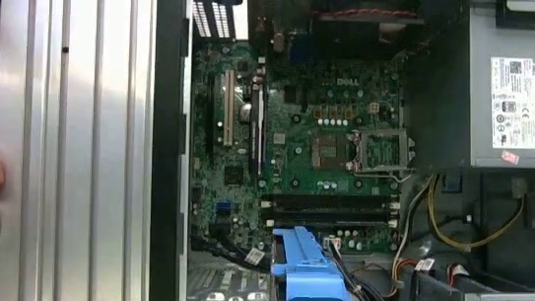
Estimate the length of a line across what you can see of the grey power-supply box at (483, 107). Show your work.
True size ≈ 13.8 cm
Opposite edges: (482, 5), (485, 167)
Size in the image = √((485 - 482)² + (167 - 5)²) = 162 px
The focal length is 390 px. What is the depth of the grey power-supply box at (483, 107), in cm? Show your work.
Distance = focal length · true size / size in the image = 390 · 13.8 / 162 = 33.2 cm
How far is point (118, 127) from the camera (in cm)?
46.5
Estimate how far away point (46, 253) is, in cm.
45.2
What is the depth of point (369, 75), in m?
0.468
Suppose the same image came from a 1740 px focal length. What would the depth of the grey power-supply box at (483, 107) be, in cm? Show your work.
Distance = focal length · true size / size in the image = 1740 · 13.8 / 162 = 148.2 cm
